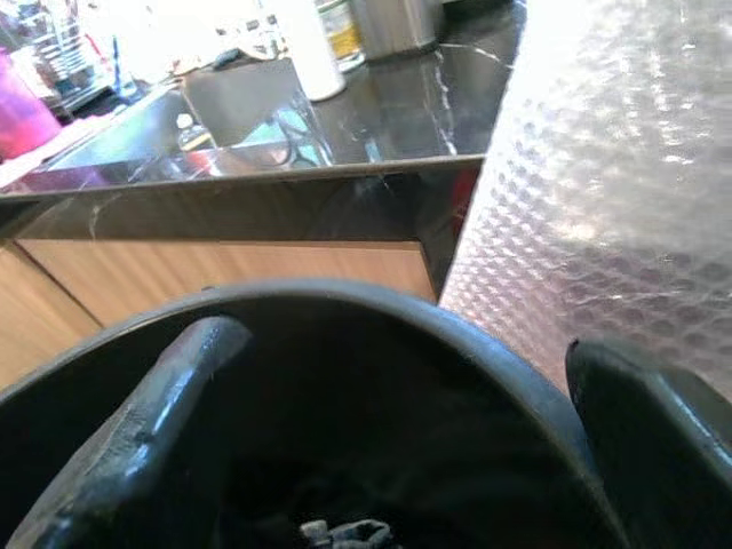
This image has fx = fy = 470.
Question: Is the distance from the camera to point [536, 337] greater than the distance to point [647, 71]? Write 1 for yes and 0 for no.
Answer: 1

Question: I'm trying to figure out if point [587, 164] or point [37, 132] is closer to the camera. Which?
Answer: Point [587, 164] is nearer the lens.

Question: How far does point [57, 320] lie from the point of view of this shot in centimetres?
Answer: Close to 95.4 centimeters.

